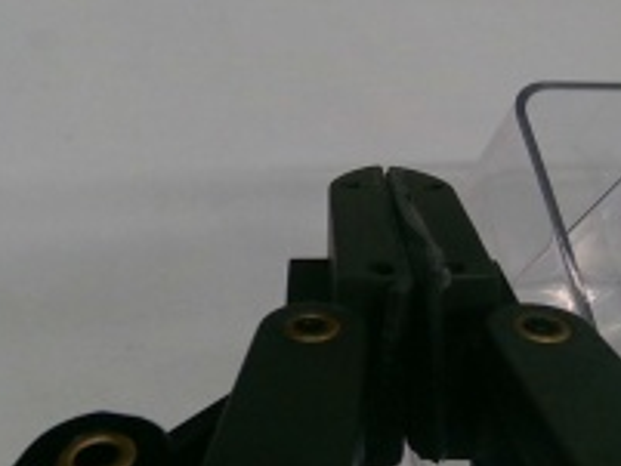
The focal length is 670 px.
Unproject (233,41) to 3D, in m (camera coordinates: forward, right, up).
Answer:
(0.251, -0.029, 0.072)

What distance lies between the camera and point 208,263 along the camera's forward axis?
0.207 metres

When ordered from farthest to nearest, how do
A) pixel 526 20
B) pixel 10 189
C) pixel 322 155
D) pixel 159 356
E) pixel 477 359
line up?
pixel 526 20 → pixel 322 155 → pixel 10 189 → pixel 159 356 → pixel 477 359

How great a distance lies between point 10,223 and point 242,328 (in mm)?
77

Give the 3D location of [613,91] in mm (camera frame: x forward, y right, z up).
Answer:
(131, 61, 29)

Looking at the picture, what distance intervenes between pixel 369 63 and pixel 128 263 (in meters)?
0.119

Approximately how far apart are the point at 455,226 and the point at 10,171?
167 millimetres

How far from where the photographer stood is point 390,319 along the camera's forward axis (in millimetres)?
84

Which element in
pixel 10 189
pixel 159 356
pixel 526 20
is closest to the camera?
pixel 159 356

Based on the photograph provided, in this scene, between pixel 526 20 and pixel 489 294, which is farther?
pixel 526 20

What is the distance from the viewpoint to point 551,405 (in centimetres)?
6.2

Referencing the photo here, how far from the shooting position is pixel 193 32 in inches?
9.87

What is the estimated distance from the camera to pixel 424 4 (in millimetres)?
274

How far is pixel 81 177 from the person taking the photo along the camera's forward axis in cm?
21.6

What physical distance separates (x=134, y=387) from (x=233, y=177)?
75mm

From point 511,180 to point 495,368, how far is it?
0.220 ft

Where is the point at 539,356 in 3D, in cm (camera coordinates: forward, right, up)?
(7.0, 2.4, -1.3)

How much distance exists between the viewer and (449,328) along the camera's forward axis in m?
0.083

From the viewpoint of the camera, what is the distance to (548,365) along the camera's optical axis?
68mm

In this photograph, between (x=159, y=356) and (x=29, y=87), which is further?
(x=29, y=87)

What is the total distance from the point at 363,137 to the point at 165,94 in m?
0.071

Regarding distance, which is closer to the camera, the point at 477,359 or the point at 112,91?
the point at 477,359

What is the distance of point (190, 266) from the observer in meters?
0.206
